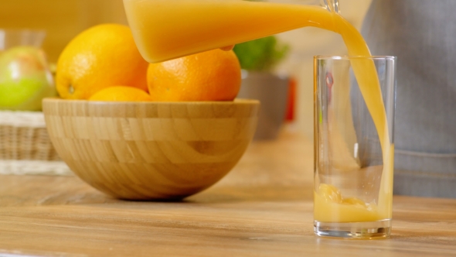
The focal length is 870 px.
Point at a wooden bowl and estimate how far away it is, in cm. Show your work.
Position in the image: (151, 143)
Edges: (52, 142), (248, 143)
Span in pixels = √((248 − 52)² + (143 − 142)²) = 196 px
Physical span ≈ 18.2 cm
Distance from the camera = focal length × physical span / span in pixels = 870 × 18.2 / 196 = 80.8 cm
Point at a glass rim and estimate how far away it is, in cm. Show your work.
Position in the image: (355, 57)
Edges: (314, 57), (396, 57)
Span in pixels = 396 − 314 = 82 px
Physical span ≈ 6.4 cm
Distance from the camera = focal length × physical span / span in pixels = 870 × 6.4 / 82 = 67.9 cm
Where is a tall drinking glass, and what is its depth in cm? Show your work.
Position in the image: (354, 146)
Edges: (352, 236), (355, 56)
Span in pixels = √((355 − 352)² + (236 − 56)²) = 180 px
Physical span ≈ 14.0 cm
Distance from the camera = focal length × physical span / span in pixels = 870 × 14.0 / 180 = 67.7 cm
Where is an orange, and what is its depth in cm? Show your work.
Position in the image: (195, 77)
Edges: (148, 83), (239, 73)
Span in pixels = √((239 − 148)² + (83 − 73)²) = 92 px
Physical span ≈ 8.6 cm
Distance from the camera = focal length × physical span / span in pixels = 870 × 8.6 / 92 = 81.3 cm
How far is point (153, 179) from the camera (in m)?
0.81
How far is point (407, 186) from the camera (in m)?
0.91
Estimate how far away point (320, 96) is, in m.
0.68
